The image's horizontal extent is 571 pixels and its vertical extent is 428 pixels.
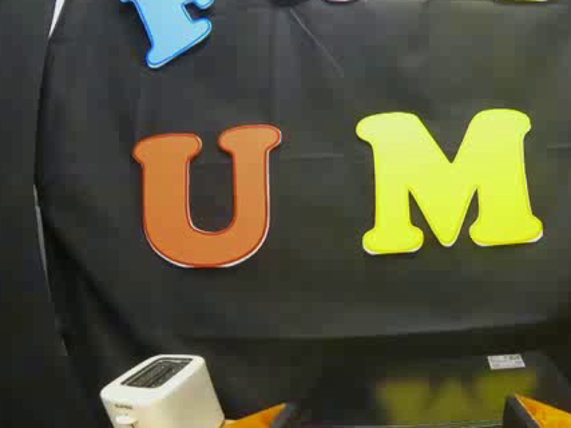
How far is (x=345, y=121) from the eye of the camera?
2.438 ft

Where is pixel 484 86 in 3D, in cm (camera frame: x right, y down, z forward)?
(35.3, -27.5, 69.3)

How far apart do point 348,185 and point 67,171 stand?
0.563 meters

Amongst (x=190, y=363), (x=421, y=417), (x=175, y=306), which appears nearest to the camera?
(x=421, y=417)

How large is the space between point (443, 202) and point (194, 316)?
506 mm

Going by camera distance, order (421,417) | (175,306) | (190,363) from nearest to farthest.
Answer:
1. (421,417)
2. (190,363)
3. (175,306)

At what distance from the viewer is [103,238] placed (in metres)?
0.787

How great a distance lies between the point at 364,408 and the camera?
401mm

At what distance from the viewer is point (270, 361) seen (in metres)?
0.727

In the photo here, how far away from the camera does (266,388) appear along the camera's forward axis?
726 mm

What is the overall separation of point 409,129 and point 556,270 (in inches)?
15.33

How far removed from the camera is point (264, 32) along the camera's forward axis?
79.8 centimetres

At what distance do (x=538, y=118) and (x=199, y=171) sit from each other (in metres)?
0.638

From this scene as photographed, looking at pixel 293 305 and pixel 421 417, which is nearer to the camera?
pixel 421 417

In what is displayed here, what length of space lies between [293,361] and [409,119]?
0.529 meters

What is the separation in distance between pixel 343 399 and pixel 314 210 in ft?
1.274

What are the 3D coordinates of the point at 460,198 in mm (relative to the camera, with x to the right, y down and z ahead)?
(296, -31, 681)

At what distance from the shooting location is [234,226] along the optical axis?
765 mm

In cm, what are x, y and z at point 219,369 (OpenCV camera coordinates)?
(-13.7, 32.2, 74.8)

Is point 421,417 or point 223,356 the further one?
point 223,356

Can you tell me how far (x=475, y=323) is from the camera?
65.0 cm

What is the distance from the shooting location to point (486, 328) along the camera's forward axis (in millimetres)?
644

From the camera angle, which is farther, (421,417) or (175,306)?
(175,306)
